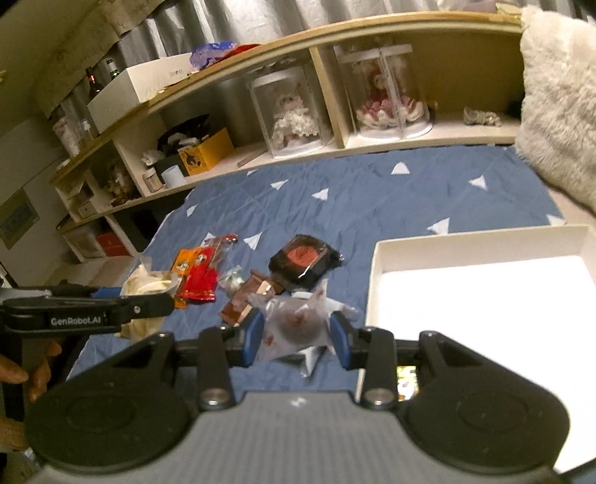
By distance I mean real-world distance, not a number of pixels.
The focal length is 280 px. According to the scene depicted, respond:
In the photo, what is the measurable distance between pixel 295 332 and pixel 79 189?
1.337 metres

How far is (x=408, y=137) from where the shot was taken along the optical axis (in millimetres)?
553

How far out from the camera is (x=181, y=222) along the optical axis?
591mm

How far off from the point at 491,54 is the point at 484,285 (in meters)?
0.742

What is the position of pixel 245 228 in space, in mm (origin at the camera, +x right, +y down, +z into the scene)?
(-95, -45, 498)

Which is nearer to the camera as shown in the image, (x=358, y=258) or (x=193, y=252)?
(x=358, y=258)

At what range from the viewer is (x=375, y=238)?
1.292 ft

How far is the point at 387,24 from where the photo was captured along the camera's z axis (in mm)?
380

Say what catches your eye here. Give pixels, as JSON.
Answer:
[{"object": "clear packet", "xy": [296, 324]}]

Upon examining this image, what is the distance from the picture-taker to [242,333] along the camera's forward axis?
100 mm

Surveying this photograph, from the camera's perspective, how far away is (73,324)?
0.111m

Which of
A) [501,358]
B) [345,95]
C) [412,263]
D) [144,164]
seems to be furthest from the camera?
[144,164]

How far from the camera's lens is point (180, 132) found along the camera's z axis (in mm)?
833

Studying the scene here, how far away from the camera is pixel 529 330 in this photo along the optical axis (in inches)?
8.36

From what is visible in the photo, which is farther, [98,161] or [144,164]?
[98,161]

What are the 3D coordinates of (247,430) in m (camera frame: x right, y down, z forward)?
(-0.010, 0.035, 0.046)

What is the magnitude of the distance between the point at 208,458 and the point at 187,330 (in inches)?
14.45

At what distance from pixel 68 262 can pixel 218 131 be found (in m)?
1.670
